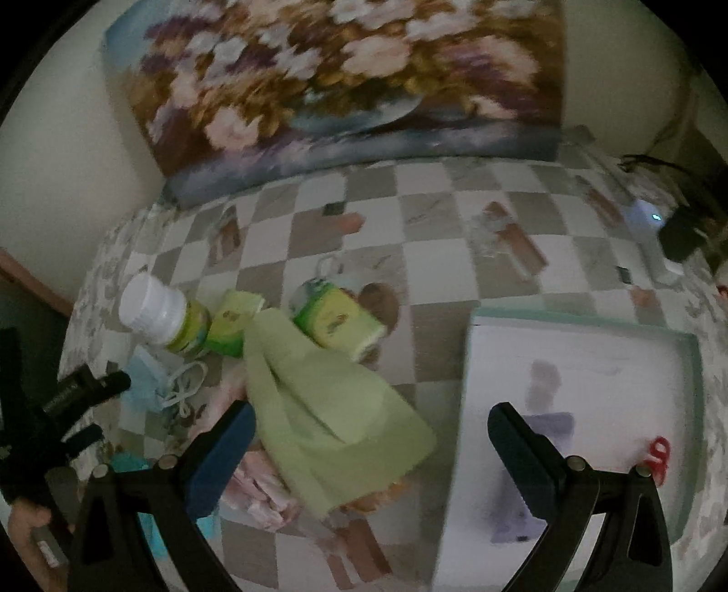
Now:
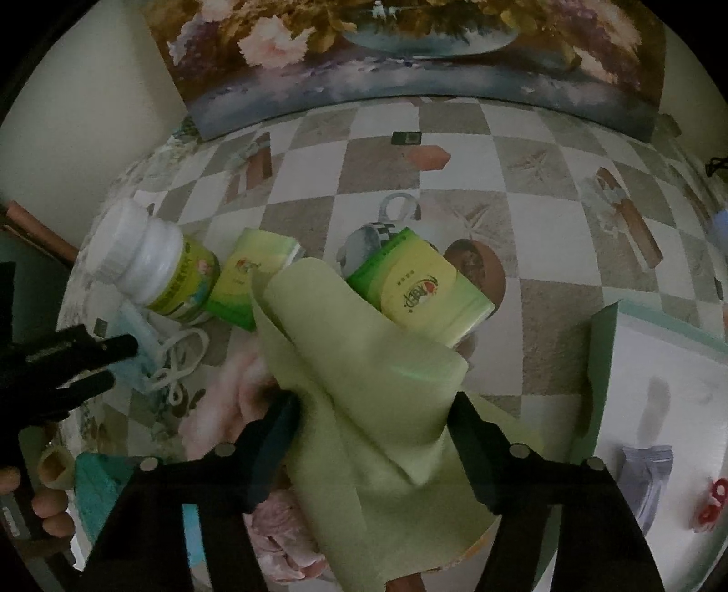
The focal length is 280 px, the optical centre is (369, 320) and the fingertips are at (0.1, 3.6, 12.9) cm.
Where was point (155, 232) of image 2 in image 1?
[169, 297]
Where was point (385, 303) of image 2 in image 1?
[316, 332]
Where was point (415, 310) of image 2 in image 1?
[334, 335]
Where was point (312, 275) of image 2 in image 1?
[271, 320]
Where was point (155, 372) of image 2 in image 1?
[167, 395]
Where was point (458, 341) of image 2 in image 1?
[363, 352]
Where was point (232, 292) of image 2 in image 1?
[223, 333]
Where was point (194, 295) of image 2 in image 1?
[196, 337]
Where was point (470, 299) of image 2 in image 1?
[368, 325]
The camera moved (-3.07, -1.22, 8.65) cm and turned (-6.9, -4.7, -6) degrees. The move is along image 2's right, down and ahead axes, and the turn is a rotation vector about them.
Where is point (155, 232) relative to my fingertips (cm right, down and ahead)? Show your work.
In image 1: (169, 297)
Lens distortion: significant, but it mostly cancels in the depth
With the camera's turn undone = (169, 297) rotated by (6.9, 4.7, 6) degrees = (203, 246)
Parallax in x = 203 - 155 = 48 px
Pixels from centre = 203 - 369 = -166 px
Depth = (focal length · move right - pixels from centre · move ahead) / parallax = (280 · (-3.07) - (-166) · 8.65) / 48 = (-859.6 - (-1435.9)) / 48 = 576.3 / 48 = 12.0 cm
Right of the camera ≈ -12.2 cm
Down from the camera ≈ -5.1 cm
Offset = (right, down, depth) - fingertips = (-12.2, -5.1, 12.0) - (0.1, 3.6, 12.9) = (-12.3, -8.7, -0.9) cm
Would closing now pinch that exact spot? no
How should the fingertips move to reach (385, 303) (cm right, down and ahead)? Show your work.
In image 1: (316, 332)
Lens distortion: small
With the camera's turn undone = (316, 332) rotated by (6.9, 4.7, 6) degrees = (340, 294)
Parallax in x = 340 - 385 = -45 px
Pixels from centre = 340 - 369 = -29 px
Depth = (focal length · move right - pixels from centre · move ahead) / parallax = (280 · (-3.07) - (-29) · 8.65) / (-45) = (-859.6 - (-250.85)) / (-45) = -608.75 / (-45) = 13.5 cm
Right of the camera = (x - centre x) · depth / focal length = (385 - 369) · 13.5 / 280 = 0.8 cm
Down from the camera = (y - centre y) · depth / focal length = (303 - 320) · 13.5 / 280 = -0.8 cm
Offset = (right, down, depth) - fingertips = (0.8, -0.8, 13.5) - (0.1, 3.6, 12.9) = (0.7, -4.4, 0.6) cm
Would closing now pinch that exact spot? no
